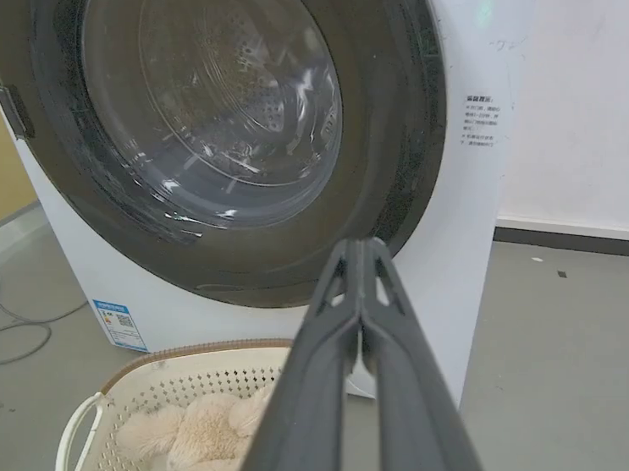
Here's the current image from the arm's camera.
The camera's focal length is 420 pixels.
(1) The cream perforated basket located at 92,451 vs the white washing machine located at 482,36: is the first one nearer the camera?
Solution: no
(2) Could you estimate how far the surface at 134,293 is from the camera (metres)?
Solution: 0.665 m
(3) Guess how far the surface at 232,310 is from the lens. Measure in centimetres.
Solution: 61.3 cm
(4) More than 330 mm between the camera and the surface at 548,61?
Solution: yes
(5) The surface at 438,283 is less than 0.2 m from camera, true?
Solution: no
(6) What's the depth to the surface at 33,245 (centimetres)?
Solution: 116.9 cm
